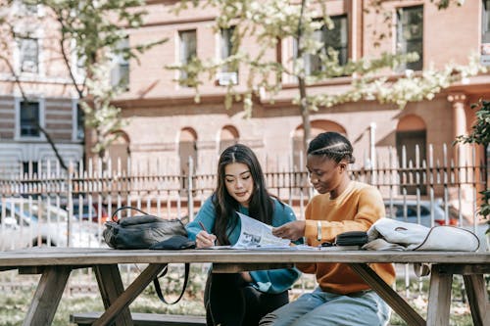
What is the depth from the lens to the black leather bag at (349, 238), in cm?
410.2
